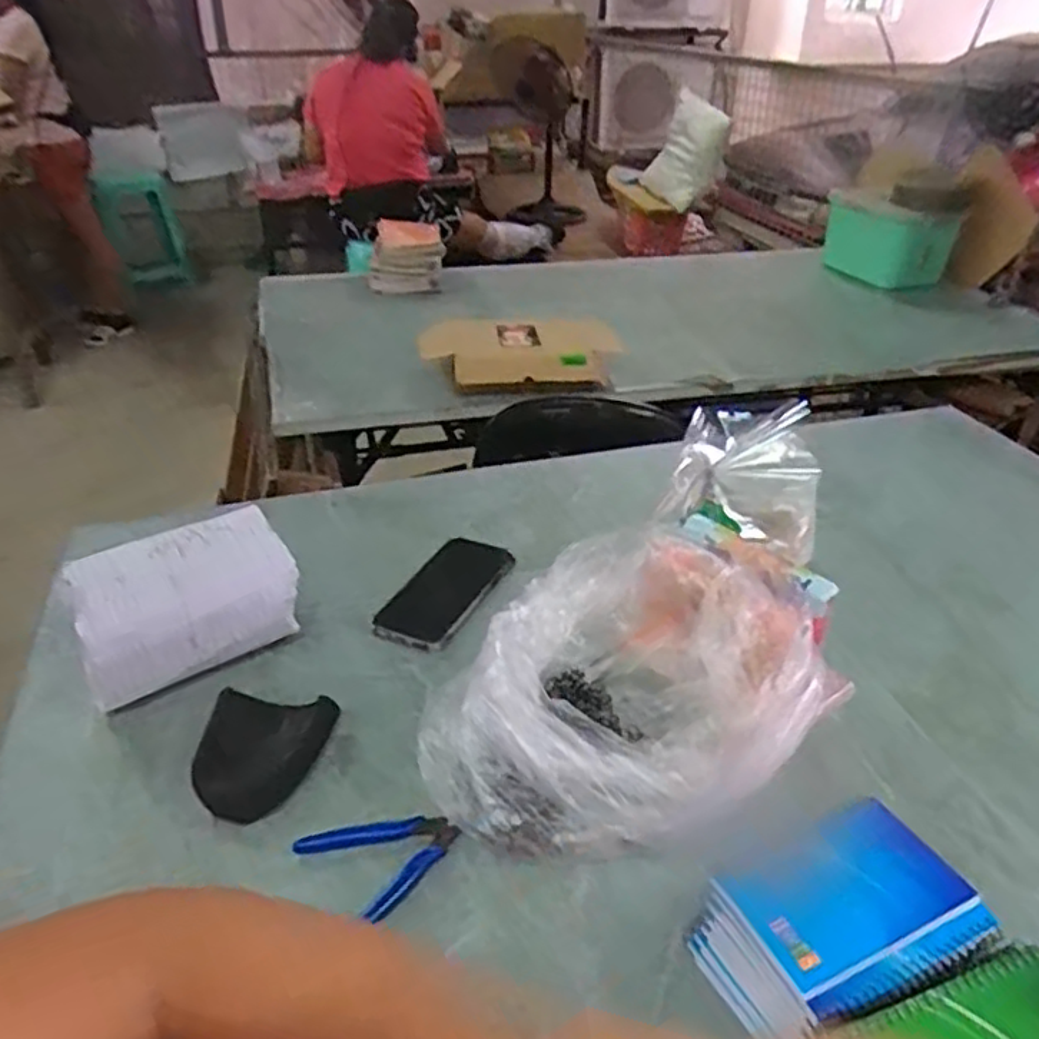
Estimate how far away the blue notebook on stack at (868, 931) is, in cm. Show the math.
Edges: (714, 987), (945, 860)
True size: about 14.8 cm
Size in pixels = sqrt((945 - 714)^2 + (987 - 860)^2) = 264 px
Focal length: about 820 px
Depth = focal length * true size / size in pixels = 820 * 14.8 / 264 = 46.0 cm
